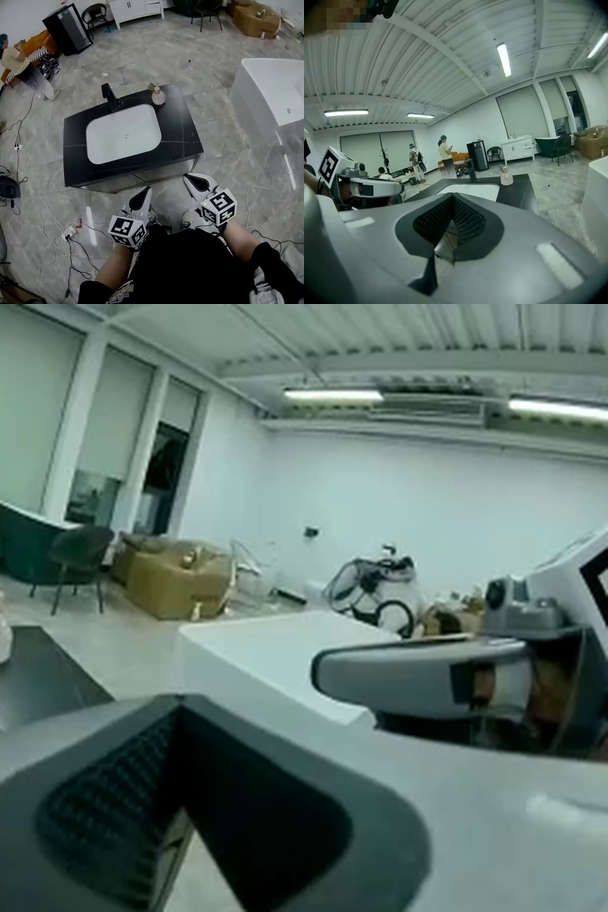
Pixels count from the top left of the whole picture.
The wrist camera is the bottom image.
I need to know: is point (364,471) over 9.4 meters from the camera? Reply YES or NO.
NO.
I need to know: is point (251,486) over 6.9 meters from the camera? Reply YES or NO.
NO.
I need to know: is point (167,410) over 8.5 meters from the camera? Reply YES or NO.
NO.
